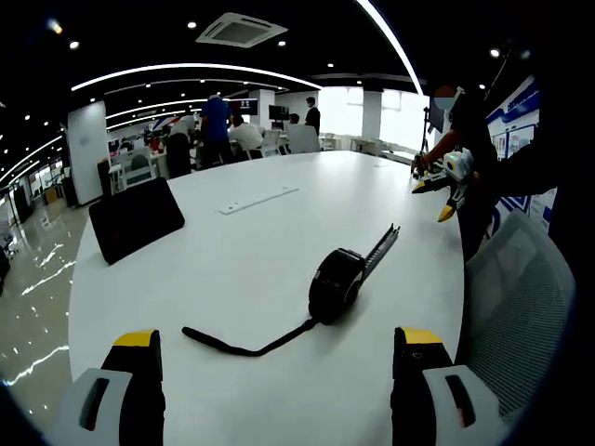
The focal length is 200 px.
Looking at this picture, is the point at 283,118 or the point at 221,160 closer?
the point at 221,160

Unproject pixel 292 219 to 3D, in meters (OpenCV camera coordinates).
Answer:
(0.014, -0.039, 0.484)

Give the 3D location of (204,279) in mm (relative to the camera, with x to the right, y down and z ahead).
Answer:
(-136, 72, 301)

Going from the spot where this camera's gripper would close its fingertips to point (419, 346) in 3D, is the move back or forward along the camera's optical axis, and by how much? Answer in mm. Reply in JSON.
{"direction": "back", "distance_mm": 44}

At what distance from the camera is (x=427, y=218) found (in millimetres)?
520

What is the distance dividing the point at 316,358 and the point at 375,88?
639.4 centimetres

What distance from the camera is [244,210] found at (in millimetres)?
526

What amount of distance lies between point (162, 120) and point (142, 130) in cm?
76.8

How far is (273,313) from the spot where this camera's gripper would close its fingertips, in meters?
0.14

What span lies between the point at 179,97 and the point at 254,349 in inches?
285.77

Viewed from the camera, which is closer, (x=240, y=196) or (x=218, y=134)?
(x=240, y=196)

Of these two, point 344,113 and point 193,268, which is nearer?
point 193,268

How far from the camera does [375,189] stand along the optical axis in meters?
0.75

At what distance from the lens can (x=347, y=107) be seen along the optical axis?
4993 mm

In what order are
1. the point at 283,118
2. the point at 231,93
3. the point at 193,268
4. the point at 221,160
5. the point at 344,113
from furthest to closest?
the point at 231,93
the point at 344,113
the point at 283,118
the point at 221,160
the point at 193,268

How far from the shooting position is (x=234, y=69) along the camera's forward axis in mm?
3440

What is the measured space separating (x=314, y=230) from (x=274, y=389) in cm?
33.3

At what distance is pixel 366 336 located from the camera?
8.46 inches

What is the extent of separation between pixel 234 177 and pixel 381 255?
0.71 metres

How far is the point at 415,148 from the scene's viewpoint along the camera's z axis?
4107mm

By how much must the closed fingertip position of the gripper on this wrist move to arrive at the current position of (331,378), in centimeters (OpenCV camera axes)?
(4.5, 9.8, 5.6)

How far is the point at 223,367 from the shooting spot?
180 mm

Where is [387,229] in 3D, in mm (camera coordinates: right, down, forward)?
(253, -17, 453)

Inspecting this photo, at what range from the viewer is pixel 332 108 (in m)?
5.29

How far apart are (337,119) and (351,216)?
625.0 cm

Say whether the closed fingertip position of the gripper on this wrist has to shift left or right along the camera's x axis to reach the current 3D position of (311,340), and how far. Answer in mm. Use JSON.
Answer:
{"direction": "right", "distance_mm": 27}

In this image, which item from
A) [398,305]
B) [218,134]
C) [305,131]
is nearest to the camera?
[398,305]
